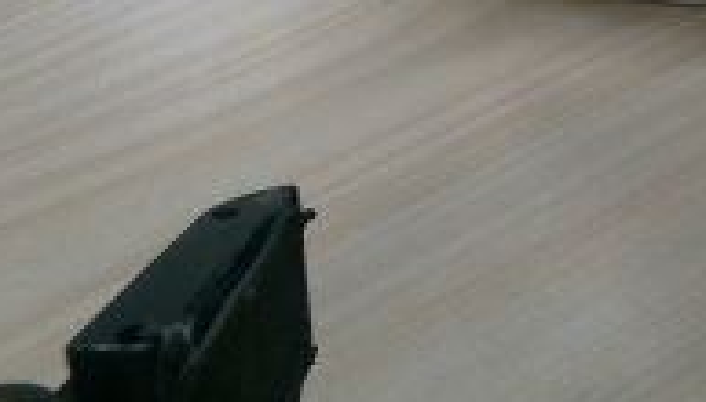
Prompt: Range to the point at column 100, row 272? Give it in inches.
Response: That's 7.1 inches.

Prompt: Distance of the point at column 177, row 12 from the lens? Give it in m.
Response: The camera is 0.222 meters from the point at column 177, row 12.

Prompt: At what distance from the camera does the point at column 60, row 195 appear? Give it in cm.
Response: The depth is 19.4 centimeters.

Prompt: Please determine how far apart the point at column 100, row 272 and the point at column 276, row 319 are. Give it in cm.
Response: It comes to 9.7 centimeters.

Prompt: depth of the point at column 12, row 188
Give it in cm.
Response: It's 19.8 centimeters away.

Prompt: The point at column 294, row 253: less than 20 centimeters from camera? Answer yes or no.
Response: Yes

